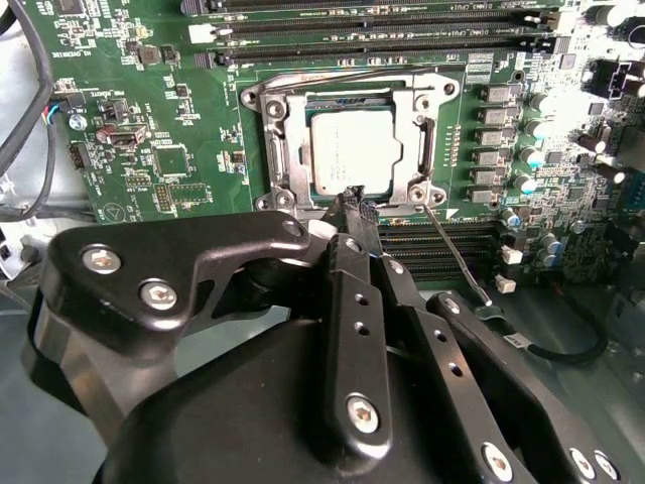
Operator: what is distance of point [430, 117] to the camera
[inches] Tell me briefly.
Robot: The image puts point [430, 117] at a depth of 7.5 inches.
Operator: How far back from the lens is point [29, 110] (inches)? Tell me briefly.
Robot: From the lens, point [29, 110] is about 6.6 inches away.
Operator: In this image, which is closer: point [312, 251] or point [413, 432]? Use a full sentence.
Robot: When point [312, 251] and point [413, 432] are compared by distance to the camera, the closer is point [413, 432].
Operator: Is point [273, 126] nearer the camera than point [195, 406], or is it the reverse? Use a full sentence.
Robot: Of point [273, 126] and point [195, 406], the shallower in depth is point [195, 406].
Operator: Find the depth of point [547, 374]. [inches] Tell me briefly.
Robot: Looking through the camera, point [547, 374] is about 7.6 inches away.
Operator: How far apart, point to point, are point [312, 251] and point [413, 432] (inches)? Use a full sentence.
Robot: In the real scene, point [312, 251] and point [413, 432] are separated by 2.3 inches, point to point.
